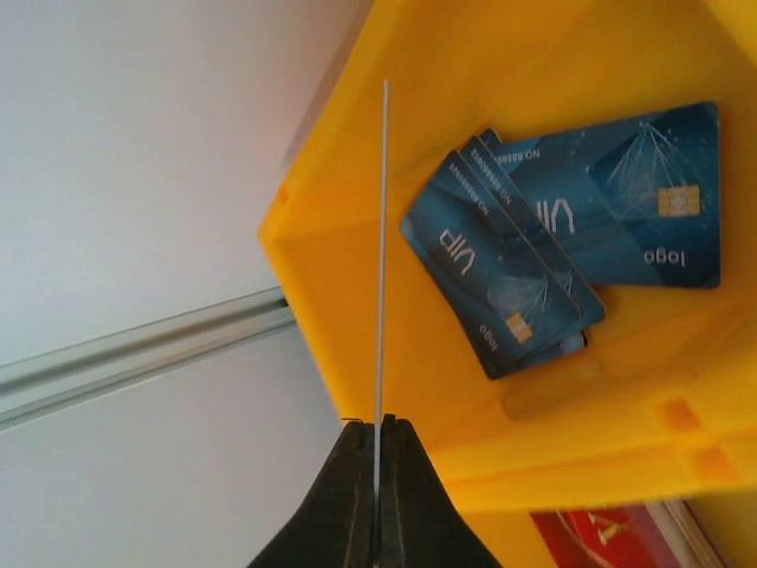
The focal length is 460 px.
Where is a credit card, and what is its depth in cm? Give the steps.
Position in the image: (623, 189)
Opposite edges: (599, 124), (619, 283)
Span in pixels = √((619 - 599)² + (283 - 124)²) = 160 px
Physical span ≈ 5.3 cm
Depth = focal length × physical span / span in pixels = 460 × 5.3 / 160 = 15.2 cm
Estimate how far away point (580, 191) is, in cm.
15.9
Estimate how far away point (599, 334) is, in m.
0.17
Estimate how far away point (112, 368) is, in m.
0.31
